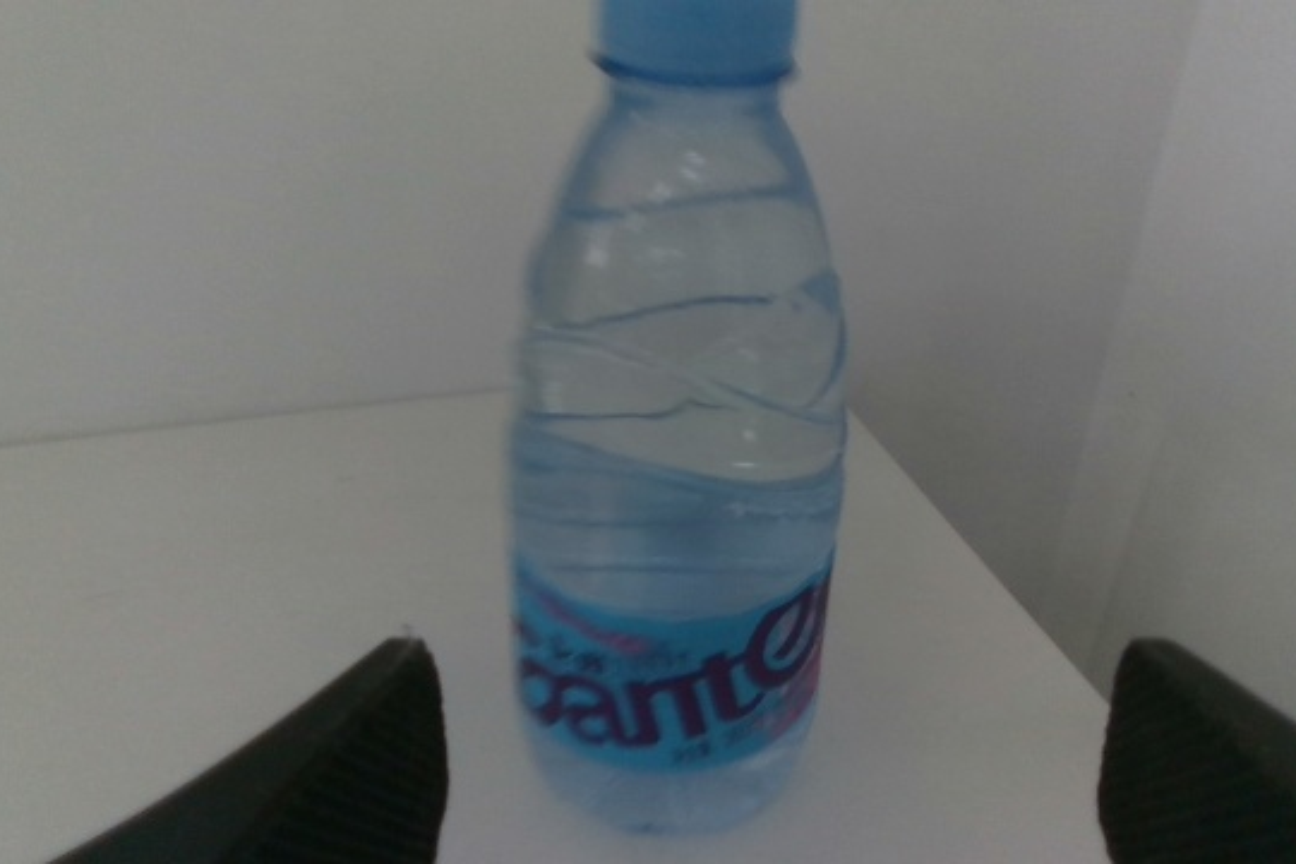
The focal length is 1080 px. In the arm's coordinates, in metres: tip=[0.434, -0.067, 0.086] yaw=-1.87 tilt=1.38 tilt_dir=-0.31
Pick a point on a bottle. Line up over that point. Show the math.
Bottle: at (622, 716)
Spot straight below the gripper: below the picture
Offset right in the picture ~ -0.020 m
Offset up in the picture ~ 0.057 m
Picture right, in the arm's axes = (cos(yaw), sin(yaw)) = (cos(-1.87), sin(-1.87)) = (-0.295, -0.956)
Picture up, in the arm's axes = (-sin(yaw), cos(yaw)) = (0.956, -0.295)
Move = offset right * picture right + offset up * picture up = -0.020 * (-0.295, -0.956) + 0.057 * (0.956, -0.295) = (0.060, 0.002) m
Goal = tip + move = (0.434, -0.067) + (0.060, 0.002) = (0.494, -0.065) m
Distance to move = sqrt(0.060**2 + 0.002**2) = 0.060 m
Lined up already (within 0.02 m)? 0.060 >= 0.02, so no
